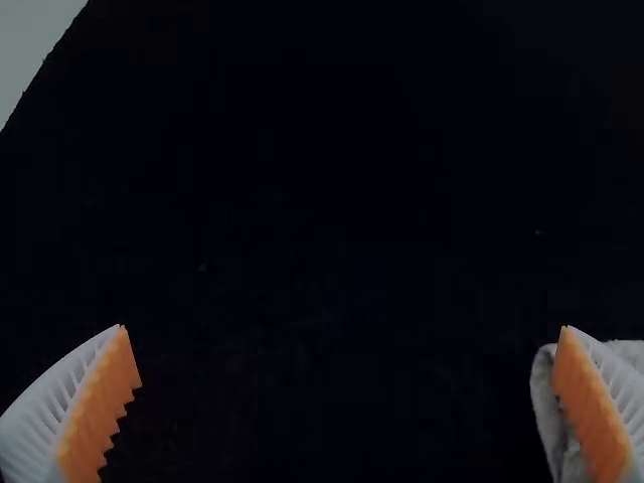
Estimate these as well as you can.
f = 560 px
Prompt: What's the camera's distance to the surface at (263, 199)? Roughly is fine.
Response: Depth: 27 cm.

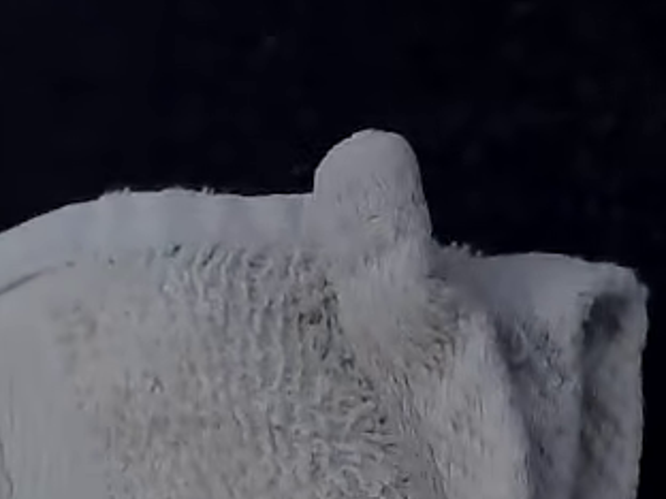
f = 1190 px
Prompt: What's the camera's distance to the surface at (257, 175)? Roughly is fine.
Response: Depth: 17 cm.

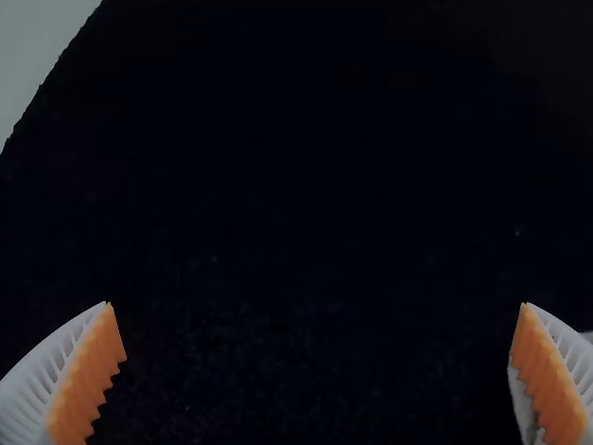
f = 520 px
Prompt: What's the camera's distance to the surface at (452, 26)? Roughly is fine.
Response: Depth: 42 cm.

